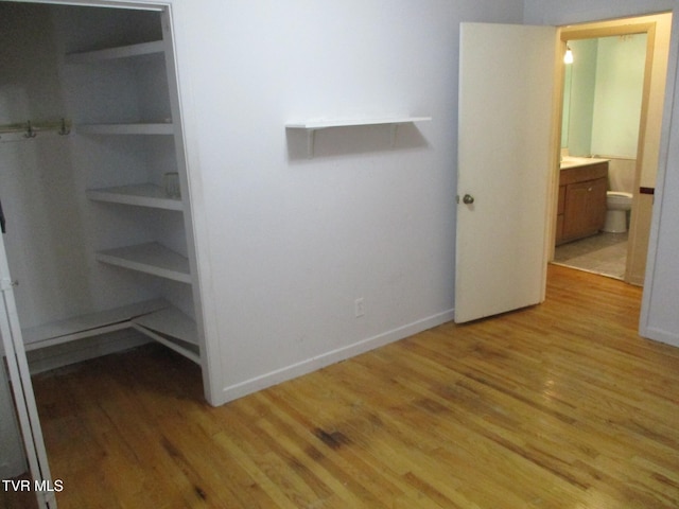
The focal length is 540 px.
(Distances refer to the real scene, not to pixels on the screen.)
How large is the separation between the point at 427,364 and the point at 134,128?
85.1 inches

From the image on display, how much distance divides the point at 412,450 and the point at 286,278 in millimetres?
1149

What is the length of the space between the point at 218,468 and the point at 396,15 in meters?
2.65

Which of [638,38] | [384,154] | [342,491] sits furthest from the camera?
[638,38]

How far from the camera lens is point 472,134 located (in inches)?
140

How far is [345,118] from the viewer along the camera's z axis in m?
3.10

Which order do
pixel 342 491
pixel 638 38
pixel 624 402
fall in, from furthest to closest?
1. pixel 638 38
2. pixel 624 402
3. pixel 342 491

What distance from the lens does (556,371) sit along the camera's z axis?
3182mm

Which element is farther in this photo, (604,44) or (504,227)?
(604,44)

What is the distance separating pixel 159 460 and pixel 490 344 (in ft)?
7.07

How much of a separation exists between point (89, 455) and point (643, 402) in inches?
109

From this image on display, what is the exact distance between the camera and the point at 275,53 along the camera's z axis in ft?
9.14

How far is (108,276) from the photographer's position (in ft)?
11.8

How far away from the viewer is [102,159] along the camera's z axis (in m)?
3.45

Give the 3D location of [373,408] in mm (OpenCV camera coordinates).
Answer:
(182, 813, 2854)

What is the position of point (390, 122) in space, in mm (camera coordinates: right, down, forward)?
(296, -761, 3121)

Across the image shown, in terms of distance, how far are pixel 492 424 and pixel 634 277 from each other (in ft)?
8.72

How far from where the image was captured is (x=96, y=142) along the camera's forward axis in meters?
3.41

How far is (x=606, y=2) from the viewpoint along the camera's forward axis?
3.50 m

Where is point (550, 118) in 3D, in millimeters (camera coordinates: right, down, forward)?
(1505, -974, 3873)

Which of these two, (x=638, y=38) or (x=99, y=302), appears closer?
(x=99, y=302)

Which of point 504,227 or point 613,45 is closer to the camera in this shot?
point 504,227

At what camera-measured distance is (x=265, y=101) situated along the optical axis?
2799 mm
